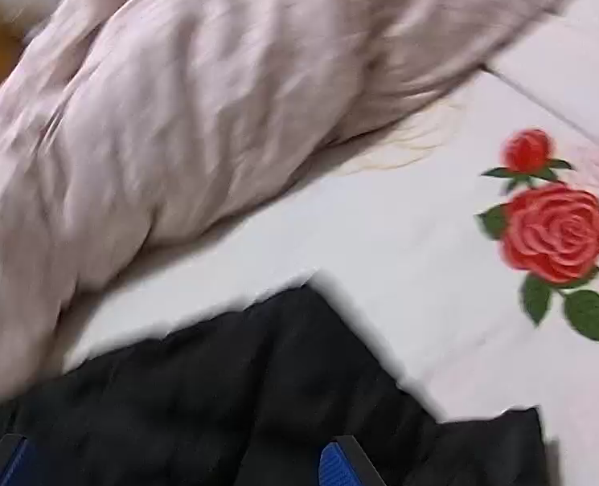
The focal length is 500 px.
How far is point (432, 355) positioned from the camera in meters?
0.329

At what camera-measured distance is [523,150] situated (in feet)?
1.277

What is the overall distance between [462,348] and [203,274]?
305 mm

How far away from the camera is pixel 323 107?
0.500 m

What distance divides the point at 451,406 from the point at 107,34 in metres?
0.662

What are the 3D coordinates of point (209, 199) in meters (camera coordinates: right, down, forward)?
(-0.098, -0.049, 0.542)

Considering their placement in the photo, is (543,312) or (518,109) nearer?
(543,312)

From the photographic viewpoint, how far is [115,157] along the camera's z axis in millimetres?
501

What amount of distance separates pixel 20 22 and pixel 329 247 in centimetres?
251.8

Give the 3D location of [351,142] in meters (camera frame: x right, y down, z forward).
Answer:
(0.061, -0.112, 0.545)

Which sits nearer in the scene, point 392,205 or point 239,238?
point 392,205

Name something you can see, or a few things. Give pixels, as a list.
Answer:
- jacket (219, 459)

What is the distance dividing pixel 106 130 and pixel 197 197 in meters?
0.124

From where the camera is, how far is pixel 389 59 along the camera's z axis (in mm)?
485

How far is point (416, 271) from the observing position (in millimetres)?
384

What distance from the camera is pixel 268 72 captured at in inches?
18.74

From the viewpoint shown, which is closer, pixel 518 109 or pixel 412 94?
pixel 518 109

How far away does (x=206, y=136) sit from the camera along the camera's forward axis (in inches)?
19.75
